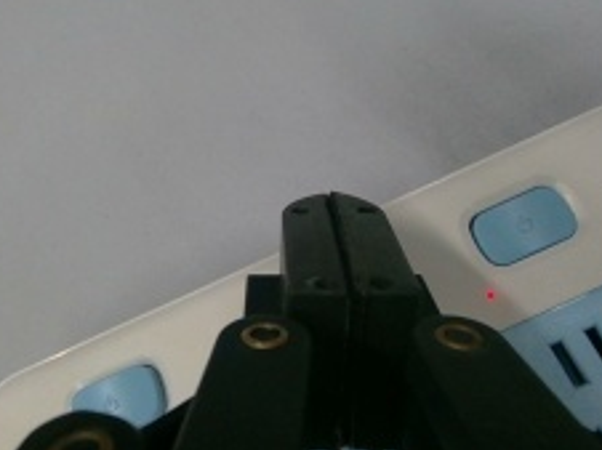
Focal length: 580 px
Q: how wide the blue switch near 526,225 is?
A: Somewhere near 1.0 cm.
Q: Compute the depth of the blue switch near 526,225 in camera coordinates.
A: Depth: 10.8 cm.
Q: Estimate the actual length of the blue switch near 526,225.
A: Approximately 1.8 cm.
